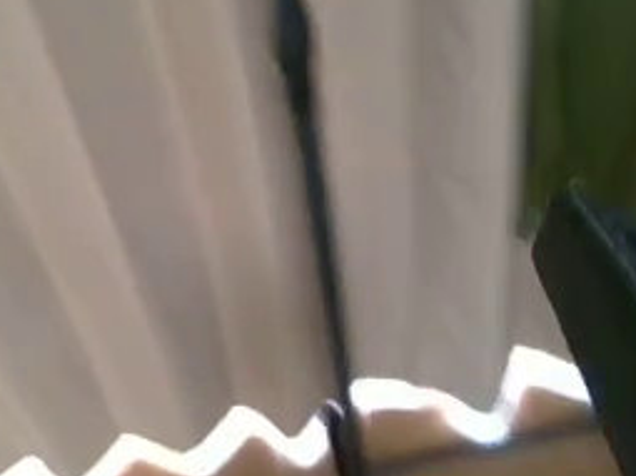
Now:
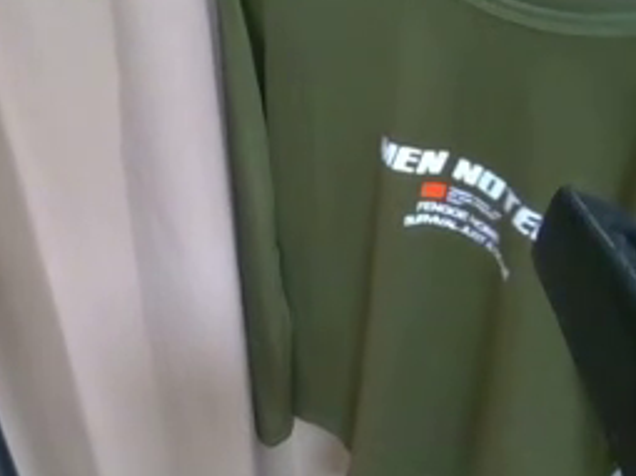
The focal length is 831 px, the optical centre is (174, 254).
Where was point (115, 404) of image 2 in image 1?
[369, 210]
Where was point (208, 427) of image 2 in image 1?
[464, 222]
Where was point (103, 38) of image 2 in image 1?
out of view
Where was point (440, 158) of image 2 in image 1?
out of view
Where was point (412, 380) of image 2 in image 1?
out of view
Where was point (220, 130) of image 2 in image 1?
out of view
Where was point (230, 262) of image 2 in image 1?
[512, 57]
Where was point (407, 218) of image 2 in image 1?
out of view
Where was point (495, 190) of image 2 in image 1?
out of view
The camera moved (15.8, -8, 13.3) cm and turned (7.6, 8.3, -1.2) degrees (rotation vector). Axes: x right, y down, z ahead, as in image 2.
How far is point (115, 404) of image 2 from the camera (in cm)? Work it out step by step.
In image 1: (369, 210)
Lens distortion: small
Without the rotation = (369, 210) rotated by (-7.6, -8.3, 1.2) degrees = (245, 323)
Parallax in x = 245 - 115 = 130 px
Pixels from centre = 245 - 174 = 71 px
Depth = (focal length * move right - pixels from centre * move ahead) / parallax = (831 * 15.8 - 71 * 13.3) / 130 = (13129.8 - 944.3) / 130 = 12185.5 / 130 = 93.7 cm
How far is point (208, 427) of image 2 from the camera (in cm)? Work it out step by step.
In image 1: (464, 222)
Lens distortion: small
Without the rotation = (464, 222) rotated by (-7.6, -8.3, 1.2) degrees = (335, 336)
Parallax in x = 335 - 208 = 127 px
Pixels from centre = 335 - 174 = 161 px
Depth = (focal length * move right - pixels from centre * move ahead) / parallax = (831 * 15.8 - 161 * 13.3) / 127 = (13129.8 - 2141.3) / 127 = 10988.5 / 127 = 86.5 cm
